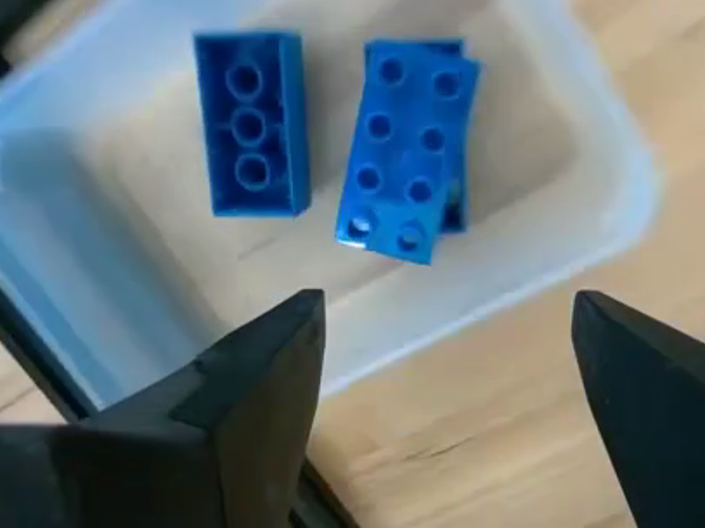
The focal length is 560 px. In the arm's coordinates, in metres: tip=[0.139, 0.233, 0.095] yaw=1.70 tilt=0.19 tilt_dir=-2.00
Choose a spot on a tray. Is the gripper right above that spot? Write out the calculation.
Tray: pixel (577, 167)
Spot straight below the gripper: (481, 201)
Error right in the picture ≈ 0.035 m
Error up in the picture ≈ 0.015 m
Picture right, in the arm's axes = (cos(yaw), sin(yaw)) = (cos(1.70), sin(1.70)) = (-0.129, 0.992)
Picture up, in the arm's axes = (-sin(yaw), cos(yaw)) = (-0.992, -0.129)
Move = error right × picture right + error up × picture up = 0.035 × (-0.129, 0.992) + 0.015 × (-0.992, -0.129) = (-0.019, 0.033) m
New position = tip + move = (0.139, 0.233) + (-0.019, 0.033) = (0.120, 0.266) m
Distance to move = √((-0.019)² + 0.033²) = 0.038 m
Lined up (within 0.02 m)? 0.038 ≥ 0.02, so no
